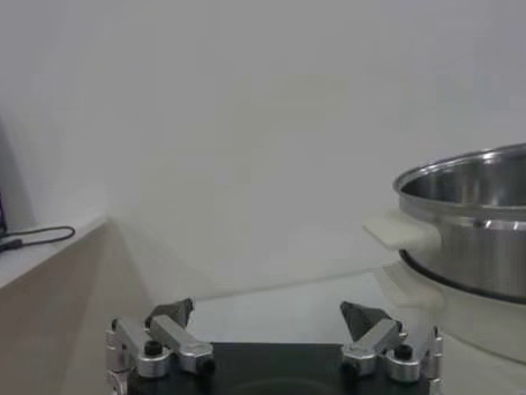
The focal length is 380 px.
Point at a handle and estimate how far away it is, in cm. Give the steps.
Position in the image: (401, 232)
Opposite edges: (366, 230), (437, 230)
Span in pixels = 437 - 366 = 71 px
Real span ≈ 6.5 cm
Depth = focal length · real span / span in pixels = 380 · 6.5 / 71 = 34.8 cm
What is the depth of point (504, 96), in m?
0.623
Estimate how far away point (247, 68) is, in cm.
65.9
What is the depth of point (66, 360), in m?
0.812
